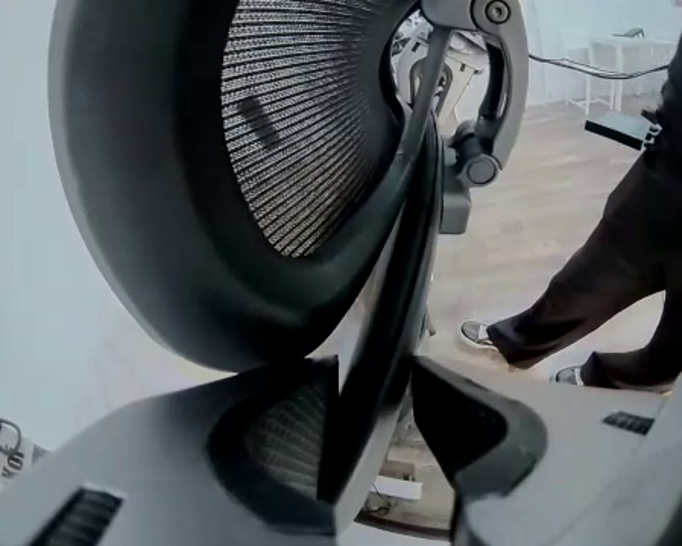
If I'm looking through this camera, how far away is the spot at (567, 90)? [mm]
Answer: 1368 millimetres.
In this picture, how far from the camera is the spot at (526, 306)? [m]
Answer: 0.87 metres.
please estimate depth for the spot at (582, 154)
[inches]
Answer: 40 inches.
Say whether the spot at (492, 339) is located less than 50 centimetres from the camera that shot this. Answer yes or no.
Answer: No.
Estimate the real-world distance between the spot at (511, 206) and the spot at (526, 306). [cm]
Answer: 75 centimetres.
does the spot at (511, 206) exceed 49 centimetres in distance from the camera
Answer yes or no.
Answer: Yes.
